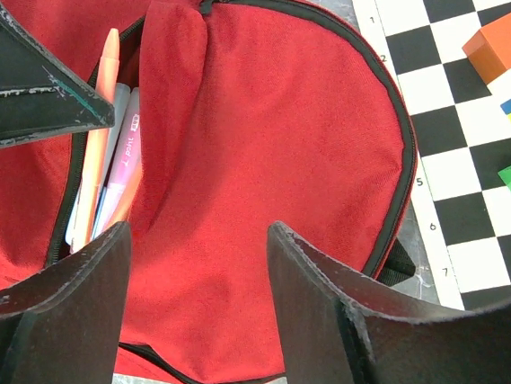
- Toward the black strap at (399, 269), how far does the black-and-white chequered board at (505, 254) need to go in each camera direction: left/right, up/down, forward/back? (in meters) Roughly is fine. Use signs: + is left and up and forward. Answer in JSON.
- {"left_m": 0.08, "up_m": -0.01, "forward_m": 0.00}
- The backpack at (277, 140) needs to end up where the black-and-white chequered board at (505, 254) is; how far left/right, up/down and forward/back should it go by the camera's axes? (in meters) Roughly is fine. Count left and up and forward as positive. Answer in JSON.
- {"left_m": -0.18, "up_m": -0.09, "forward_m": 0.01}
